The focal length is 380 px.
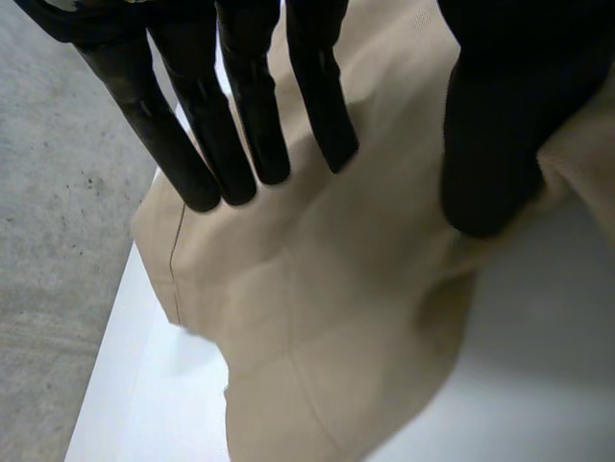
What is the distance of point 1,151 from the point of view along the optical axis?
17.65 inches

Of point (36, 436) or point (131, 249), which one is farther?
point (131, 249)

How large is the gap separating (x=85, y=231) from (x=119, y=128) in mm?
172

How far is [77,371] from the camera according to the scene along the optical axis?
44.1cm

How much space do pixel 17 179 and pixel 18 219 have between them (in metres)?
0.05

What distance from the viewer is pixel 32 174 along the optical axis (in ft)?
1.53

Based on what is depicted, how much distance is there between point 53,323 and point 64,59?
1.217 ft

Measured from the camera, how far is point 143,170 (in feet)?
1.89

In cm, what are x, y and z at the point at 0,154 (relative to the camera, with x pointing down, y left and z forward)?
(-9.5, 36.9, 44.8)

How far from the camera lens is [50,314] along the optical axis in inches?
17.34

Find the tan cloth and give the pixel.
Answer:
(327,327)

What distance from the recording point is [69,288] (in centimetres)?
46.2

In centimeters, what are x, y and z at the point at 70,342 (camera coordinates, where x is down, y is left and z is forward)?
(12.9, 28.3, 44.5)

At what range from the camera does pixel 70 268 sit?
1.542 feet

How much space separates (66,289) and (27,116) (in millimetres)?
227

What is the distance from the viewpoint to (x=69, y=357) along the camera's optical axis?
1.443 ft
